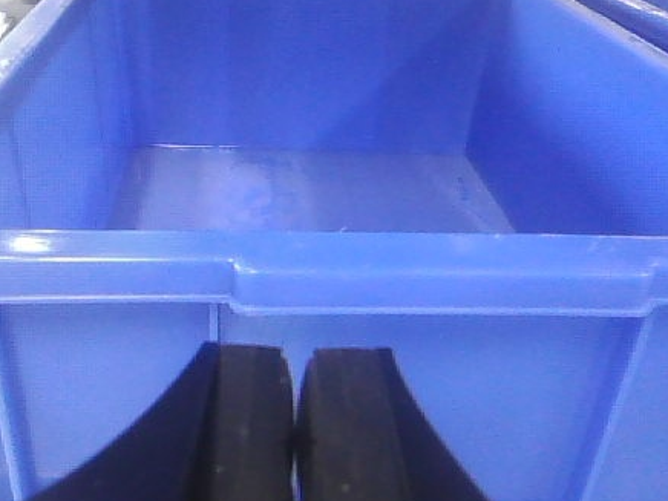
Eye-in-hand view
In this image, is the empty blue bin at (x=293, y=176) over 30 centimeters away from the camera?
yes
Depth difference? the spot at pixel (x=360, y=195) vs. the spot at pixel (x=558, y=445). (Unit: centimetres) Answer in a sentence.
The depth gap between the spot at pixel (x=558, y=445) and the farther spot at pixel (x=360, y=195) is 33.2 centimeters.
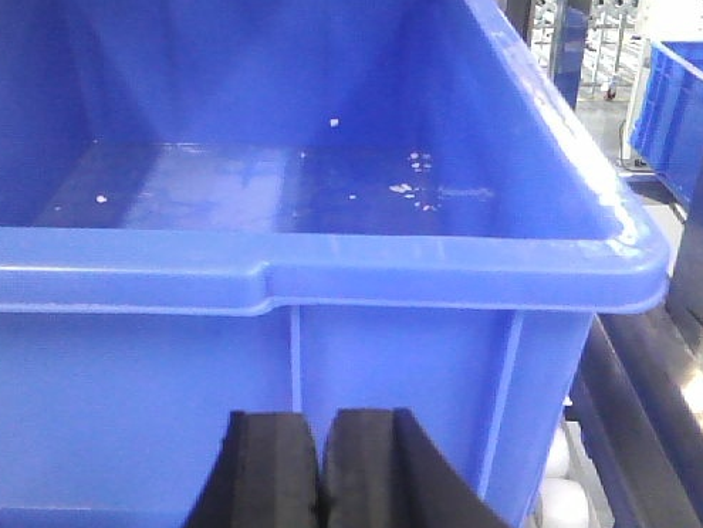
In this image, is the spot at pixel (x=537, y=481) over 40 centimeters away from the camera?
no
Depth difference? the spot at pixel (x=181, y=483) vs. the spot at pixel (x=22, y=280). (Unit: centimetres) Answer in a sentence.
The depth gap between the spot at pixel (x=22, y=280) and the farther spot at pixel (x=181, y=483) is 7.2 centimeters.
